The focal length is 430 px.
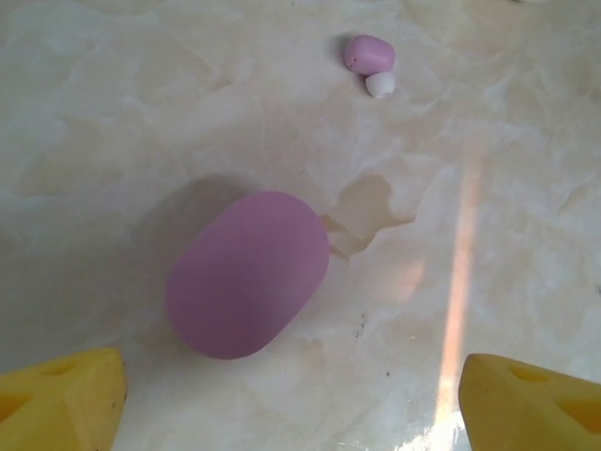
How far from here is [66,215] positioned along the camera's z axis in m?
0.146

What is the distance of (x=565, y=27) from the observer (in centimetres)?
22.7

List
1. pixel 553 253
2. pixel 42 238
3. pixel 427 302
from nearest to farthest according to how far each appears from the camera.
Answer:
pixel 42 238
pixel 427 302
pixel 553 253

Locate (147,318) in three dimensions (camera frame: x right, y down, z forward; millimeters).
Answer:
(-53, 32, 148)

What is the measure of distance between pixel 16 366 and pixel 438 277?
0.518 feet

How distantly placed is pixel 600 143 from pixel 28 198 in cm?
26.0

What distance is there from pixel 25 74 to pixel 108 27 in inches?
1.38

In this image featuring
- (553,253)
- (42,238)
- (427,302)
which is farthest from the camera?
(553,253)

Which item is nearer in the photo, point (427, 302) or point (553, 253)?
point (427, 302)

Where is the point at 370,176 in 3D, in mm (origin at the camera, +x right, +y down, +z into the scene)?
(29, -21, 180)

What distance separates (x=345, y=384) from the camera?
0.163 m

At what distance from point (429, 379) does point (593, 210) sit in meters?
0.121

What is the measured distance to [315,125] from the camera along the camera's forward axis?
17.8 cm

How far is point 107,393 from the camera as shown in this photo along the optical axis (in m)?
0.085

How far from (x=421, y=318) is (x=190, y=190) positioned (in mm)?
105

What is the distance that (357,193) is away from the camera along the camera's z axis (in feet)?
0.582

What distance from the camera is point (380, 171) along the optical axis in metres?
0.182

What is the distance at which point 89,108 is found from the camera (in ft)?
0.505

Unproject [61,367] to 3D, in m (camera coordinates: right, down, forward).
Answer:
(-0.045, 0.027, 0.079)

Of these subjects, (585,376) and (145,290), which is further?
(585,376)

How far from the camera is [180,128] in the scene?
0.162 m

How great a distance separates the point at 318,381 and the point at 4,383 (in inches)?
4.33

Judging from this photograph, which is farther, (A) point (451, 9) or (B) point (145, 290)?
(A) point (451, 9)
